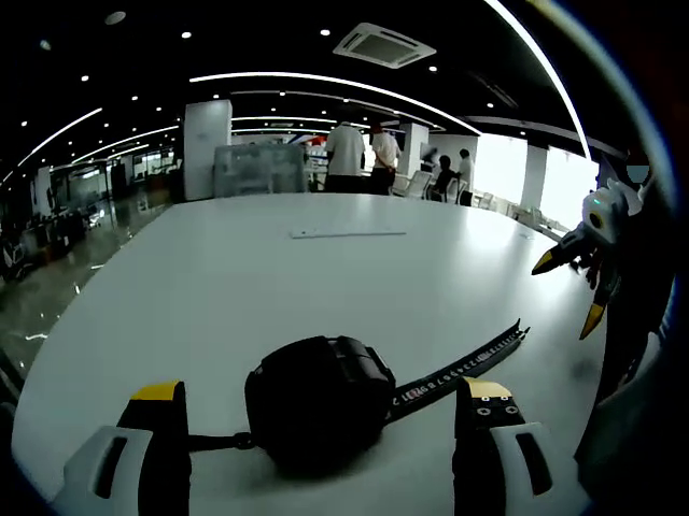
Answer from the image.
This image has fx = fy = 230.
How far back from the lens is the surface at (421, 384)?
A) 0.361 meters
B) 0.080 meters
C) 0.169 meters
D) 0.767 meters
C) 0.169 meters
In this picture, how far from the camera is the surface at (191, 144)?
A) 21.341 meters
B) 6.632 meters
C) 11.897 meters
D) 3.697 meters
D) 3.697 meters
At what distance from the camera does the surface at (285, 229) appear?
A) 0.334 meters
B) 0.527 meters
B) 0.527 meters
Depth estimate for the surface at (483, 191), please.
A) 2.454 meters
B) 4.881 meters
B) 4.881 meters
